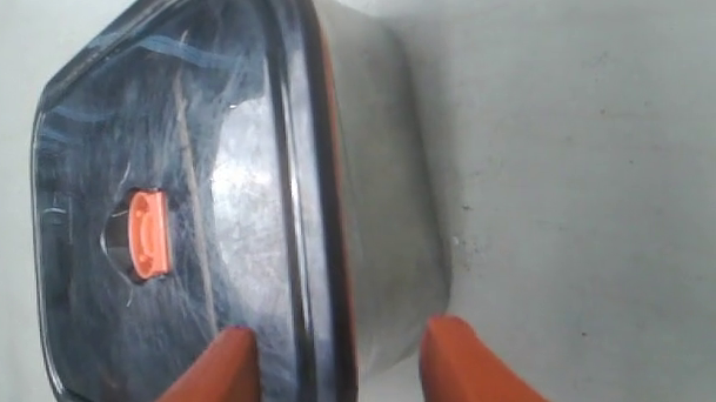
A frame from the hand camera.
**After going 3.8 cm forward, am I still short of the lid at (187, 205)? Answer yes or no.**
Yes.

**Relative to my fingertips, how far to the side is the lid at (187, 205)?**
Left: 0.044 m.

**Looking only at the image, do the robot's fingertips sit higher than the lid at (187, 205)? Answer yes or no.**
No.

